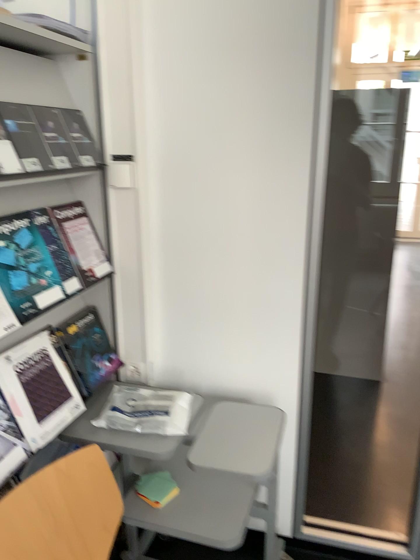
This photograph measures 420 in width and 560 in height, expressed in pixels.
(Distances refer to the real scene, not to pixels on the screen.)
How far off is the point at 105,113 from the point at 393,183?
200 centimetres

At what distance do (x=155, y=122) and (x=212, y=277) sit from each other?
0.57 metres

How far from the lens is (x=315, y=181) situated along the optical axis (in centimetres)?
147

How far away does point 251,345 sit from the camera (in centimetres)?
169

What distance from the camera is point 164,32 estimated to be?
1.49m

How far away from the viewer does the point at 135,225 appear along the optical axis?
1636 millimetres

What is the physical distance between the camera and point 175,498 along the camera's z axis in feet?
4.86

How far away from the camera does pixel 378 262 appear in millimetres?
3025

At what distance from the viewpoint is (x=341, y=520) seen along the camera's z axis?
2.01m

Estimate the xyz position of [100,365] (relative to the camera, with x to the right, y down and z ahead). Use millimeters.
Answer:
(-380, 320, 1626)

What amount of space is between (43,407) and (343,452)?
70.1 inches

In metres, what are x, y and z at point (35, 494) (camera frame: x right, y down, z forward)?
(-0.42, 0.53, 1.12)

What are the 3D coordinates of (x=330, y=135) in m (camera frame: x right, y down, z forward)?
(0.50, -0.57, 1.93)

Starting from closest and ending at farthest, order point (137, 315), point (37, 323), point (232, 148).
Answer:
point (37, 323), point (232, 148), point (137, 315)

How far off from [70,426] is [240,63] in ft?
4.13

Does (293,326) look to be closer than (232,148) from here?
No

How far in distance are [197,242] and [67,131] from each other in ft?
1.83

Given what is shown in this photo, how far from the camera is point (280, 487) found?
176 cm

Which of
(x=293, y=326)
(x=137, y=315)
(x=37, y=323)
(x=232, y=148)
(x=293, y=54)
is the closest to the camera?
(x=37, y=323)

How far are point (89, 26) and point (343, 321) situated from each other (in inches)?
94.7

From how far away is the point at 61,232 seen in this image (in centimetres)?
141

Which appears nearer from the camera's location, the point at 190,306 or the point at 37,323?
the point at 37,323

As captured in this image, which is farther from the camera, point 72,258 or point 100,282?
point 100,282
